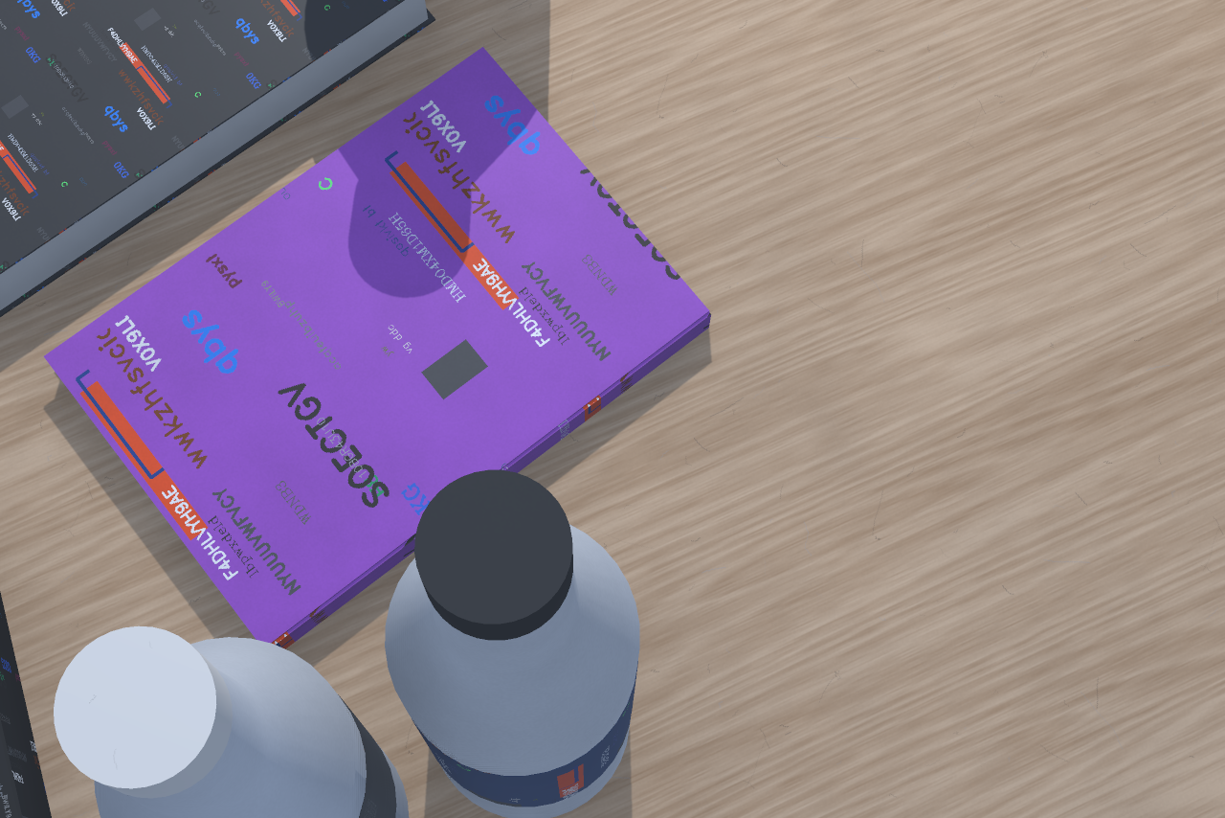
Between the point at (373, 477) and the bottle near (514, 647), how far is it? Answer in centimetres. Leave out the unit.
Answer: 21.4
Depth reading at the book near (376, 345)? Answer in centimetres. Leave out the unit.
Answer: 61.4
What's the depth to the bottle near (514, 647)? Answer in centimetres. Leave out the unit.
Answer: 39.6
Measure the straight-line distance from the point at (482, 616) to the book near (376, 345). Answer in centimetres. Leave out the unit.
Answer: 25.6
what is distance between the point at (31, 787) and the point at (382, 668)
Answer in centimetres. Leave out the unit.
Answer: 10.7
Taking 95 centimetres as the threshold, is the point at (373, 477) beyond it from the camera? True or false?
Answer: false
